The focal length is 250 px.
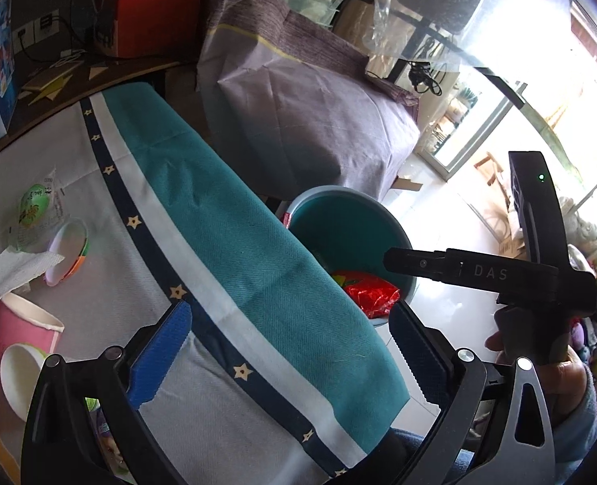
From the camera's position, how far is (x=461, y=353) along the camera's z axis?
0.065 metres

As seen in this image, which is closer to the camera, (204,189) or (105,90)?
(204,189)

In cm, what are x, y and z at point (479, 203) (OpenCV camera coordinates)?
(148.0, -30.0, 159.2)

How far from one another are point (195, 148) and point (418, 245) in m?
1.070

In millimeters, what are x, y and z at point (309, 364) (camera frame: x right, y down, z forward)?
(11, 111, 204)

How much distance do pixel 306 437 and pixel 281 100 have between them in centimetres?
51.4

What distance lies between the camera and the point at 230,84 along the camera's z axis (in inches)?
16.13

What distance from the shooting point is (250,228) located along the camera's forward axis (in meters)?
0.252

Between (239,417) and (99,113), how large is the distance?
459 mm

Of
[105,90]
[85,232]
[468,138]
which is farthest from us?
[468,138]

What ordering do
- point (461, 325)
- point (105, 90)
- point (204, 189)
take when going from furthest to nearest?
point (461, 325), point (105, 90), point (204, 189)

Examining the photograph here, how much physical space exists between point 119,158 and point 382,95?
622 mm

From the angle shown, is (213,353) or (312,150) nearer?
(213,353)

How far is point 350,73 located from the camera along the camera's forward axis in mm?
589

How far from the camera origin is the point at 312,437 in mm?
173

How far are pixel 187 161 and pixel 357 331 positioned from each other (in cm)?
27.5

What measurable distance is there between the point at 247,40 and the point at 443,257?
488 mm

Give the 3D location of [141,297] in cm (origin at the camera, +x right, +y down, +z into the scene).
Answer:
(-13.8, 5.0, 18.1)

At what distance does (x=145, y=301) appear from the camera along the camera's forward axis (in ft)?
0.592

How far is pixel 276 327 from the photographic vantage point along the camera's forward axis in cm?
21.2

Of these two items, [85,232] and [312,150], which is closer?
[85,232]

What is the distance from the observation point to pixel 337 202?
0.421 m

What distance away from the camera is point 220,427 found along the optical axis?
15.2 cm
